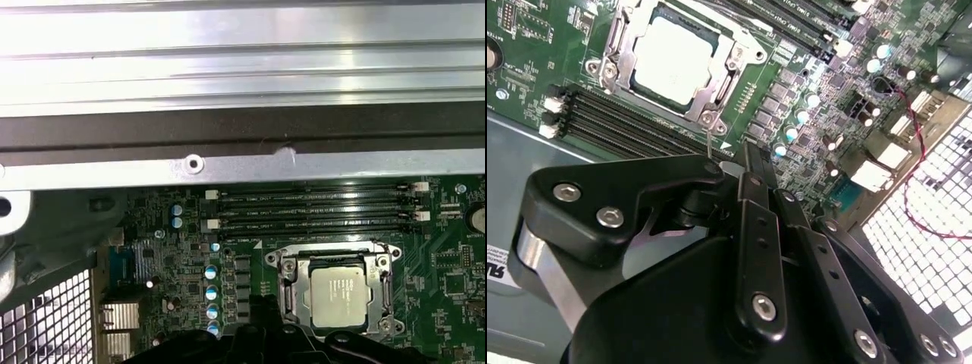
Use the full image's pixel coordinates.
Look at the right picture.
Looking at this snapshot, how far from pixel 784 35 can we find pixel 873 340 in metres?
0.171

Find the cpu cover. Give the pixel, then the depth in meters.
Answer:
(714, 95), 0.197 meters

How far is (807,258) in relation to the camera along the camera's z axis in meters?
0.088

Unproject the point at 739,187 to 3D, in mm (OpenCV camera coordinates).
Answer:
(4, 3, 114)

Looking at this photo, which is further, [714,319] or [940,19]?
[940,19]

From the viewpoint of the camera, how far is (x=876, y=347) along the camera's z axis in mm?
65

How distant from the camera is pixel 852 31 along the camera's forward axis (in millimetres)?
167

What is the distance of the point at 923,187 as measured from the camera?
0.578ft

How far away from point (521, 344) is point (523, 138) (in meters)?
0.150

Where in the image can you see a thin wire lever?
[708, 142]

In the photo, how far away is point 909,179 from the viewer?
18.9 cm

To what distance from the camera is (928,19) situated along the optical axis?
0.179 meters

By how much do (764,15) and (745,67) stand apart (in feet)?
0.104

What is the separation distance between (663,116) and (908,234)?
17.3cm

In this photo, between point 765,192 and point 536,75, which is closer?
point 765,192

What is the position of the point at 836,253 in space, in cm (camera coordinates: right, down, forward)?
(3.9, 2.6, 10.7)

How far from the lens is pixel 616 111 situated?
0.209 meters

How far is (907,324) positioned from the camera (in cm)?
8.1
